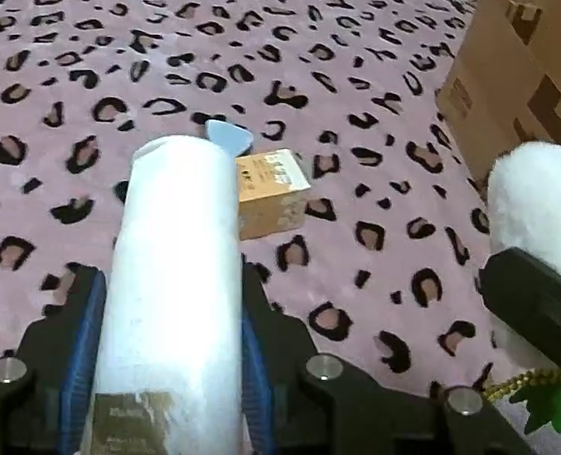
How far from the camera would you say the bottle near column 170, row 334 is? roughly 8.9 centimetres
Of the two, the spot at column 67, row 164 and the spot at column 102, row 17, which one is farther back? the spot at column 102, row 17
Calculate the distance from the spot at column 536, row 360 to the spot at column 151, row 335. roughly 10.6 centimetres
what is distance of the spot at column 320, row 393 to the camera roughly 8.0 centimetres
